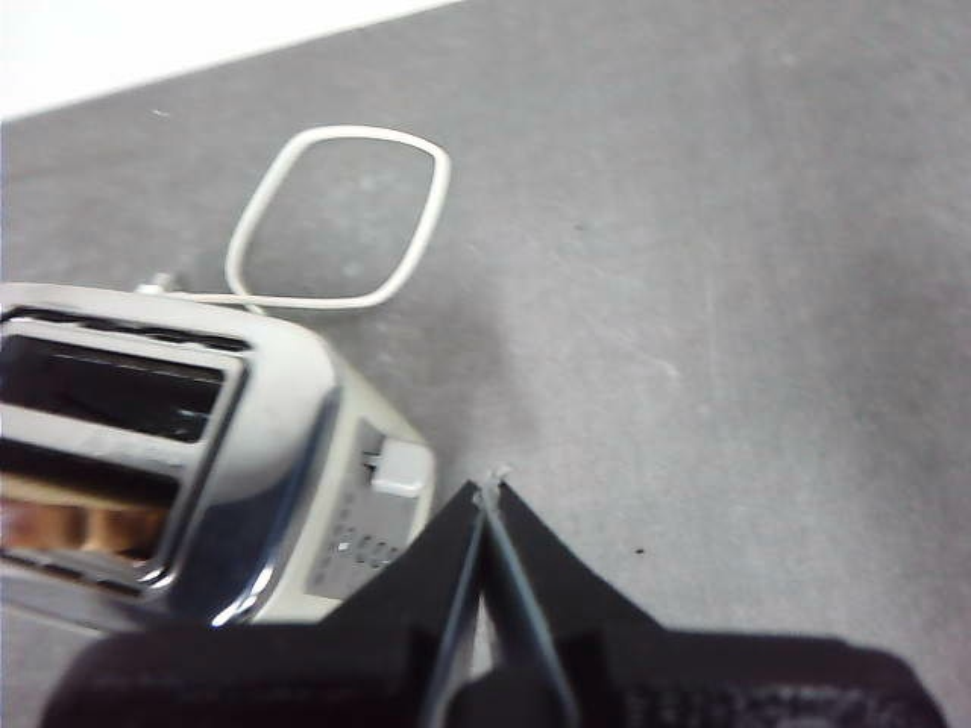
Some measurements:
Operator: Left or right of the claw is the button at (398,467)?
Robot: Left
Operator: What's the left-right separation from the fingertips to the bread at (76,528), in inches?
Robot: Left 7 in
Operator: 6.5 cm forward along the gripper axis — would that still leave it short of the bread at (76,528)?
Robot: Yes
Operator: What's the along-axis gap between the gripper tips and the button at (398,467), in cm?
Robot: 18 cm
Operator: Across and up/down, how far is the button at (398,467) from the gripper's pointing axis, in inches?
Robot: Left 2 in / down 4 in
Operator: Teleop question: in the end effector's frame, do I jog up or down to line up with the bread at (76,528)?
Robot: Down
